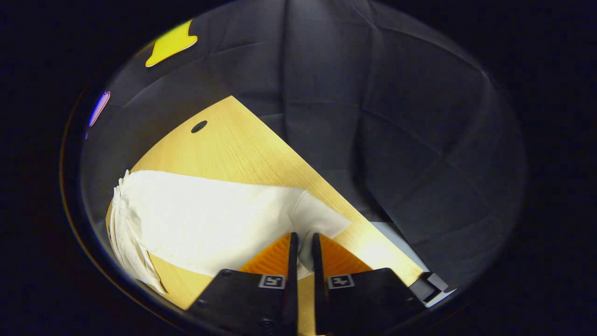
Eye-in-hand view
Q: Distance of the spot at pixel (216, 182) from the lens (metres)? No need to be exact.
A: About 0.21 metres.
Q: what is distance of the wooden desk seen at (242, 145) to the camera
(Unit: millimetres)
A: Depth: 258 millimetres.
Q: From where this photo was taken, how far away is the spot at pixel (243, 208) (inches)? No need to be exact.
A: Approximately 7 inches.
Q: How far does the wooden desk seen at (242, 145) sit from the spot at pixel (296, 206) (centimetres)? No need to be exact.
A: About 17 centimetres, straight-line.
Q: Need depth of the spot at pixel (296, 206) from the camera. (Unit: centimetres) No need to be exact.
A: Depth: 17 centimetres.
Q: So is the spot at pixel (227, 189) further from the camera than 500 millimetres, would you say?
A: no
